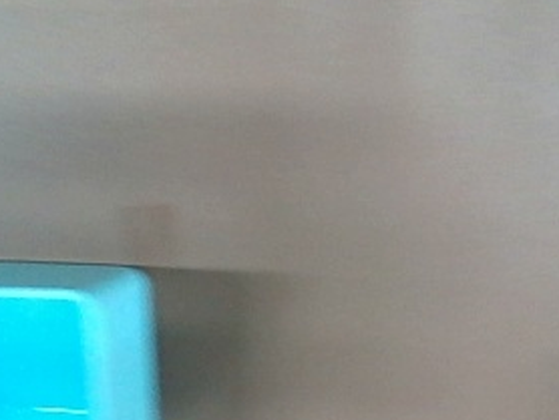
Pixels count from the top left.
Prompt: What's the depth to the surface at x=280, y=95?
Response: Approximately 317 mm.

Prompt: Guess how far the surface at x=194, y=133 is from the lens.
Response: Estimated at 325 mm.

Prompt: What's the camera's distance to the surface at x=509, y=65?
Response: Close to 301 mm.

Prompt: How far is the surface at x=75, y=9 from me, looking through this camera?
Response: Its depth is about 325 mm.

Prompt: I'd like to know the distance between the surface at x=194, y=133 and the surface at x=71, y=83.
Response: Looks like 55 mm.

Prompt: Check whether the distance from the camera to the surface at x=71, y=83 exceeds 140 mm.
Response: yes

